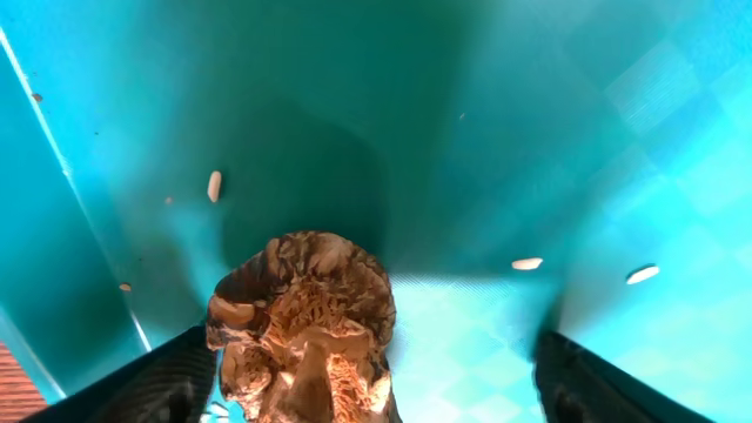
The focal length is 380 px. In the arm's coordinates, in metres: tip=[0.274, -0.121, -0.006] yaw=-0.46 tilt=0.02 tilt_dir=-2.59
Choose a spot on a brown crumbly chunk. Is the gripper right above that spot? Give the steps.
Brown crumbly chunk: pixel (304, 323)
Where the gripper would land: (373, 347)
Error right in the picture ≈ -0.013 m
Error up in the picture ≈ 0.020 m
Picture right, in the arm's axes = (cos(yaw), sin(yaw)) = (cos(-0.46), sin(-0.46)) = (0.896, -0.444)
Picture up, in the arm's axes = (-sin(yaw), cos(yaw)) = (0.444, 0.896)
Move = error right × picture right + error up × picture up = -0.013 × (0.896, -0.444) + 0.020 × (0.444, 0.896) = (-0.003, 0.024) m
New position = tip + move = (0.274, -0.121) + (-0.003, 0.024) = (0.271, -0.097) m
Distance to move = √((-0.003)² + 0.024²) = 0.024 m
Lined up (within 0.02 m)? 0.024 ≥ 0.02, so no
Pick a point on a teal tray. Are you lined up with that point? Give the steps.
Teal tray: pixel (530, 106)
Where the gripper would land: (373, 347)
Error right in the picture ≈ 0.027 m
Error up in the picture ≈ 0.059 m
Picture right, in the arm's axes = (cos(yaw), sin(yaw)) = (cos(-0.46), sin(-0.46)) = (0.896, -0.444)
Picture up, in the arm's axes = (-sin(yaw), cos(yaw)) = (0.444, 0.896)
Move = error right × picture right + error up × picture up = 0.027 × (0.896, -0.444) + 0.059 × (0.444, 0.896) = (0.050, 0.041) m
New position = tip + move = (0.274, -0.121) + (0.050, 0.041) = (0.324, -0.080) m
Distance to move = √(0.050² + 0.041²) = 0.065 m
Lined up (within 0.02 m)? 0.065 ≥ 0.02, so no
